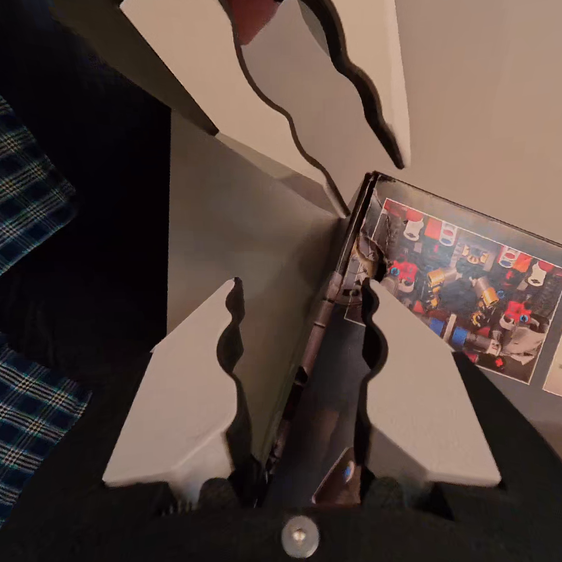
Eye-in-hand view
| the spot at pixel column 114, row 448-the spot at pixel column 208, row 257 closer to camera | the spot at pixel column 114, row 448 |
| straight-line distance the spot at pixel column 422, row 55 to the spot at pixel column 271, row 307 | 20.2 centimeters |
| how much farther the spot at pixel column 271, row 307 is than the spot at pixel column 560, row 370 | 6.9 centimeters |
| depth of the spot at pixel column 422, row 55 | 23.5 centimeters |
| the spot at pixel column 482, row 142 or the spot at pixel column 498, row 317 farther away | the spot at pixel column 482, row 142 |
